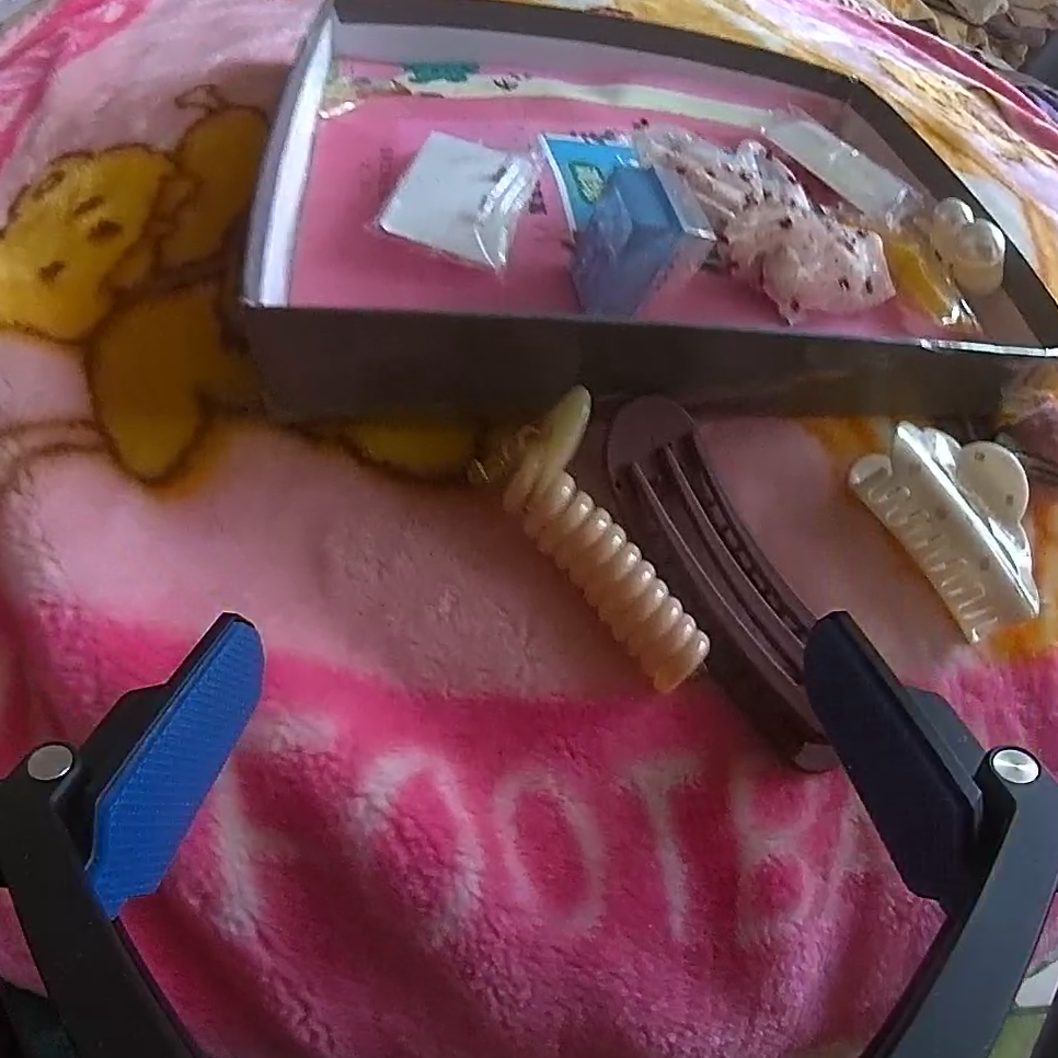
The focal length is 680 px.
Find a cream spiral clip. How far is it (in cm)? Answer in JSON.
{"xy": [602, 559], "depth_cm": 15.5}
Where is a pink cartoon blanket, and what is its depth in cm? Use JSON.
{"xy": [334, 619], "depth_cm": 14.5}
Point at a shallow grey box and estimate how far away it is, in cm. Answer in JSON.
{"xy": [641, 372], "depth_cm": 16.8}
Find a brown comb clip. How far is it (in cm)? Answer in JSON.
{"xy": [723, 586], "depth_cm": 16.4}
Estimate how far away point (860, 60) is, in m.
0.490
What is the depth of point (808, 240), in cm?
18.1
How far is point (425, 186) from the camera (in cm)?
21.0
